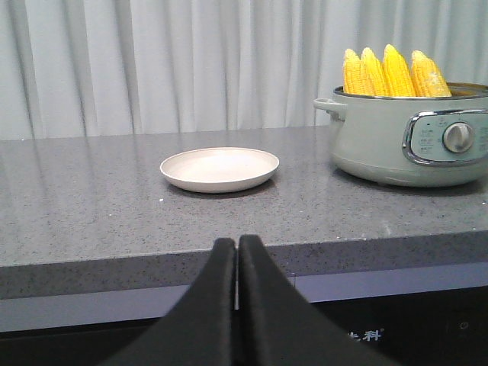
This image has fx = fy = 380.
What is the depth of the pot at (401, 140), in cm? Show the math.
True size: about 12.3 cm
Opposite edges: (401, 97), (401, 185)
Apparent size = 185 - 97 = 88 px
Depth = focal length * true size / apparent size = 380 * 12.3 / 88 = 53.1 cm
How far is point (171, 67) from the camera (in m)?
0.98
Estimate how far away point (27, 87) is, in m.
0.98
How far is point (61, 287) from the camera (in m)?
0.41
